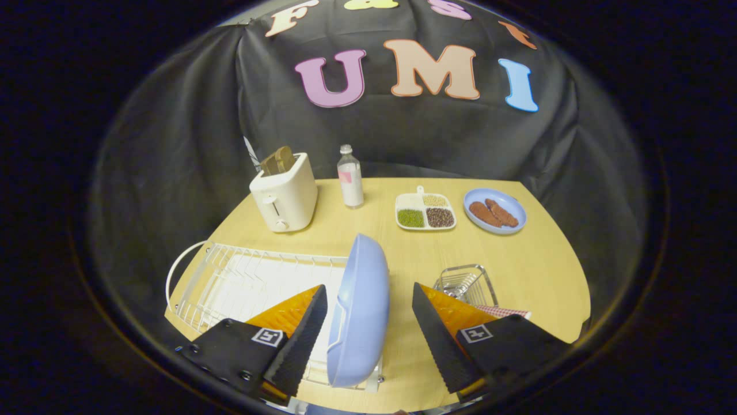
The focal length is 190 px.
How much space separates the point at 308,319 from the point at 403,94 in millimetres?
762

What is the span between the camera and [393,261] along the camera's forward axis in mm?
387

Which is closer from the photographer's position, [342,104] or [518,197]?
[518,197]

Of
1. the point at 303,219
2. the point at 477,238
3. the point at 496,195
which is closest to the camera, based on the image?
the point at 477,238

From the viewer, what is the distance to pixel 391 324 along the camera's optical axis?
0.269 meters

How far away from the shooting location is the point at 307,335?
0.263 ft

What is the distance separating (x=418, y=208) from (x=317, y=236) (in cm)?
28.4

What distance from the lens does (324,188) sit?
25.48 inches

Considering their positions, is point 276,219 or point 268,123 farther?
point 268,123

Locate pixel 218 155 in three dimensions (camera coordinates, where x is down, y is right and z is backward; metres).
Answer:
(-0.262, -0.595, -0.503)

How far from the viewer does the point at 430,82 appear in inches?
19.75

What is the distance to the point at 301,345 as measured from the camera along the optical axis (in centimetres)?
7.0

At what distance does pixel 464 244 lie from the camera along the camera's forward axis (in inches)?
15.99

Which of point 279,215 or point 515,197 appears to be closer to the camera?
point 279,215

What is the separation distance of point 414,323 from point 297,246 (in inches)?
13.01

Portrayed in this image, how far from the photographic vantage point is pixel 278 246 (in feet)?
1.414

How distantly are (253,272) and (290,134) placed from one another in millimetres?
648

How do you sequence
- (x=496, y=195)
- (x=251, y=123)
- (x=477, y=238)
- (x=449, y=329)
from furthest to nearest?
(x=251, y=123) > (x=496, y=195) > (x=477, y=238) > (x=449, y=329)

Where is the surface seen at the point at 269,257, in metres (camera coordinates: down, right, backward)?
(0.118, -0.252, -0.396)

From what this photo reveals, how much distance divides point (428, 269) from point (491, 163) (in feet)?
2.043

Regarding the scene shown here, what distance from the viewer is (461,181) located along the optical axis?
63.9cm

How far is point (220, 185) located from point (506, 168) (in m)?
1.185

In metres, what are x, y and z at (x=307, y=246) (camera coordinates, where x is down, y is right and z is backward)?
(0.088, -0.159, -0.433)
